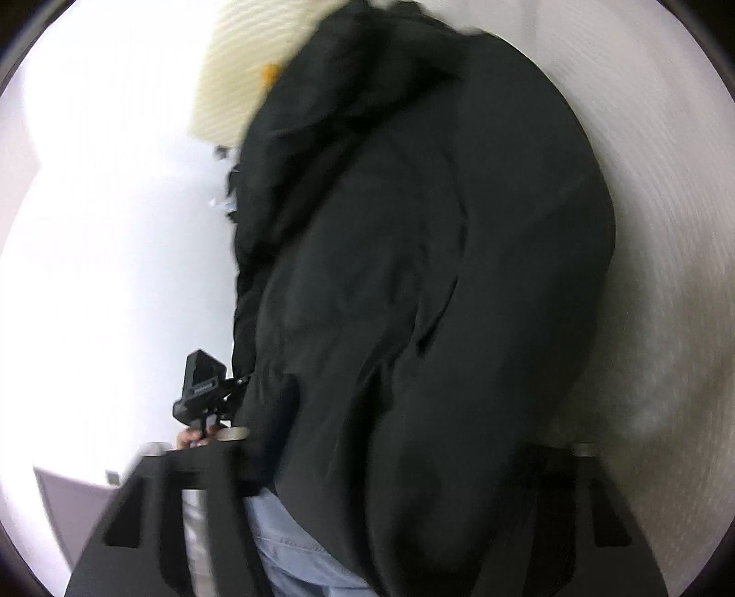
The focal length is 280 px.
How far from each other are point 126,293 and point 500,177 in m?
1.773

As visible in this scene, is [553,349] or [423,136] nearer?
[553,349]

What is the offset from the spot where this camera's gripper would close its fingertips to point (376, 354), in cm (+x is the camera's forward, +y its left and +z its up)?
(2.3, -0.5, 1.0)

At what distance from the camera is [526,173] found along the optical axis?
10.1cm

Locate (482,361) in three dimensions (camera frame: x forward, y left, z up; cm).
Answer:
(9.4, -4.2, -2.0)

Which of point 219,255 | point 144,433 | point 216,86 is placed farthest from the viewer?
point 219,255

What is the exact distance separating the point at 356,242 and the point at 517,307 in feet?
0.446

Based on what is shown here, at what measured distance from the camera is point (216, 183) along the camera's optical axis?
1.667 meters

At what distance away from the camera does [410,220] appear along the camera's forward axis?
16.4 cm

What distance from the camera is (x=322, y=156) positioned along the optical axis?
9.59 inches

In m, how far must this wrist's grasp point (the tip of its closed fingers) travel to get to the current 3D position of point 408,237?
0.087

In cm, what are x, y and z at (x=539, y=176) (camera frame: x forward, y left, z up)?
(9.4, -7.5, 5.5)

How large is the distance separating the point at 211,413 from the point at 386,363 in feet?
1.107

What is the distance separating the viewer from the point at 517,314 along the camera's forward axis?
0.288 feet

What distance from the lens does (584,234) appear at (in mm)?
73

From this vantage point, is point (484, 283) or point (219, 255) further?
point (219, 255)

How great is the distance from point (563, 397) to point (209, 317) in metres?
1.692

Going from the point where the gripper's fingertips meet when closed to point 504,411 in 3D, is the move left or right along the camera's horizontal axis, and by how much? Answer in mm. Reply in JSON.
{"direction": "right", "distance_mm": 45}

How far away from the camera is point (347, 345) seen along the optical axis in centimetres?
17.5

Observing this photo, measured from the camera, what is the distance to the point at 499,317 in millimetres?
95

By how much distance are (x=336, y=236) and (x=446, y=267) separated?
11.7 cm

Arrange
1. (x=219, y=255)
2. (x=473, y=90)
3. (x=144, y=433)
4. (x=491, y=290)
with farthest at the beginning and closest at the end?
(x=219, y=255) > (x=144, y=433) > (x=473, y=90) > (x=491, y=290)

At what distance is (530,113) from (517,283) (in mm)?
95

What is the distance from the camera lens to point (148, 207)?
1333mm

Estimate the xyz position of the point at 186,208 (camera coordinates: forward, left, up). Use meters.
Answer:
(1.491, 1.169, 0.634)

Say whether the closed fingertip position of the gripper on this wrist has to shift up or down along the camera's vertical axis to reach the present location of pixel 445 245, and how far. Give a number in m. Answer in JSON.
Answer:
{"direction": "up", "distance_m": 0.067}

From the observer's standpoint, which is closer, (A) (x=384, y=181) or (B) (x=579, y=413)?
(B) (x=579, y=413)
